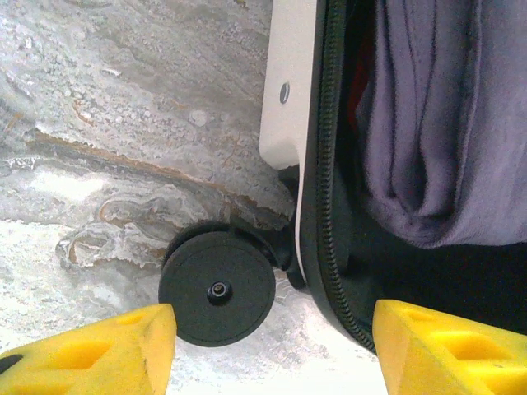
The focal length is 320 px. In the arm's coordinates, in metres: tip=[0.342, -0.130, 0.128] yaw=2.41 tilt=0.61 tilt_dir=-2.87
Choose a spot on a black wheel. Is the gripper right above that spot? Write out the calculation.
Black wheel: pixel (218, 284)
Going straight down, the gripper lands at: (223, 277)
Error right in the image: about -0.002 m
Error up in the image: about -0.004 m
Image right, in the arm's axes = (cos(yaw), sin(yaw)) = (cos(2.41), sin(2.41)) = (-0.744, 0.668)
Image up, in the arm's axes = (-sin(yaw), cos(yaw)) = (-0.668, -0.744)
Move = error right * image right + error up * image up = -0.002 * (-0.744, 0.668) + (-0.004) * (-0.668, -0.744) = (0.004, 0.002) m
New position = tip + move = (0.342, -0.130) + (0.004, 0.002) = (0.346, -0.128) m
Length of the move = sqrt(0.004^2 + 0.002^2) = 0.004 m
Lined up (within 0.02 m)? 0.004 < 0.02, so yes
